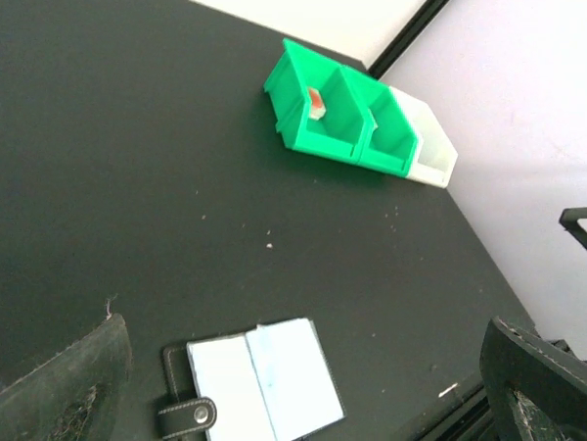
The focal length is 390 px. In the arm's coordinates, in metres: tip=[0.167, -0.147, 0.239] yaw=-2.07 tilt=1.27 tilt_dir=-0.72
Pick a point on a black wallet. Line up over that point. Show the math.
Black wallet: at (189, 416)
Spot straight below the gripper: below the picture
Offset right in the picture ≈ 0.045 m
Offset up in the picture ≈ 0.032 m
Picture right, in the arm's axes = (cos(yaw), sin(yaw)) = (cos(-2.07), sin(-2.07)) = (-0.479, -0.878)
Picture up, in the arm's axes = (-sin(yaw), cos(yaw)) = (0.878, -0.479)
Move = offset right · picture right + offset up · picture up = 0.045 · (-0.479, -0.878) + 0.032 · (0.878, -0.479) = (0.007, -0.055) m
Goal = tip + move = (0.167, -0.147) + (0.007, -0.055) = (0.174, -0.202) m
Distance to move = √(0.007² + (-0.055)²) = 0.055 m
Already lined up (within 0.02 m)? 0.055 ≥ 0.02, so no
